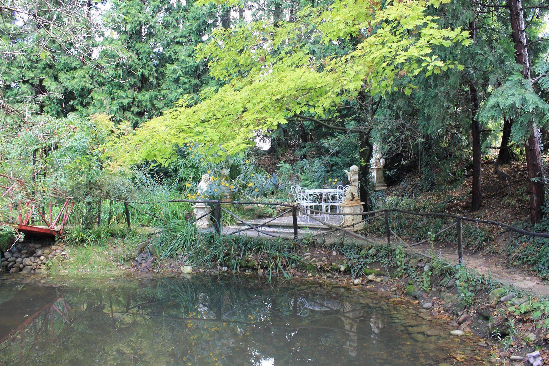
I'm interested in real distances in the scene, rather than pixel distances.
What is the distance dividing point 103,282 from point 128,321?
2203 mm

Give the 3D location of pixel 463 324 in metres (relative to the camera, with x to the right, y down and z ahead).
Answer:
(2.34, 1.74, 4.74)

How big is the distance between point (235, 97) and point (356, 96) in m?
2.12

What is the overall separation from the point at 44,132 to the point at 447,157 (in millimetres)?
9299

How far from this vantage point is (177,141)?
5.66m

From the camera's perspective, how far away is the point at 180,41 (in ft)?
51.3

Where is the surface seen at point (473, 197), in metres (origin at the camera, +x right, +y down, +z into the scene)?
(4.18, 0.30, 8.05)

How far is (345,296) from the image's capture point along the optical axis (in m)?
6.14

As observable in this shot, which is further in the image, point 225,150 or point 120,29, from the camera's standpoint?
point 120,29

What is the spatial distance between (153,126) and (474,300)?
5.08m

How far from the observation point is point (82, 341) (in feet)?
16.2

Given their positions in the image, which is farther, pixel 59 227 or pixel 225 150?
pixel 59 227

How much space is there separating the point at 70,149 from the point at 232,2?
15.1 ft

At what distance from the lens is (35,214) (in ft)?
28.0

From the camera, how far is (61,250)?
28.0 feet

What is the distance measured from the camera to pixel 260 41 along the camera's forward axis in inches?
292

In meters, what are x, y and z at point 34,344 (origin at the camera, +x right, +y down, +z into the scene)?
(-3.03, 2.04, 4.83)

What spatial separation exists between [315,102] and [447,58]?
2146mm

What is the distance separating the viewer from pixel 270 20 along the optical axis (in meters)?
7.70

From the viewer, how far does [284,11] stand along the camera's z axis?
1504 centimetres

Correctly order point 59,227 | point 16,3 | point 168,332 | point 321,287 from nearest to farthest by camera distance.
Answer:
point 16,3 < point 168,332 < point 321,287 < point 59,227

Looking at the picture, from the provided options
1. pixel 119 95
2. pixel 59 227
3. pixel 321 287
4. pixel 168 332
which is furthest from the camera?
pixel 119 95

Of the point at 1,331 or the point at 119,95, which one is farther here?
the point at 119,95
